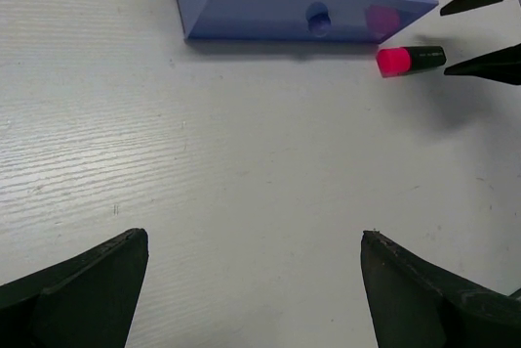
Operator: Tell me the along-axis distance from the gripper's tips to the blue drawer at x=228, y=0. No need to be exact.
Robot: 194 millimetres
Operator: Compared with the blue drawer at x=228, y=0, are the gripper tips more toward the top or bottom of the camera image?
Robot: bottom
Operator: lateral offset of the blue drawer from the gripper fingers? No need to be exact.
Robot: 22 millimetres left
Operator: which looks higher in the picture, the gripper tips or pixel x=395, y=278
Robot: the gripper tips
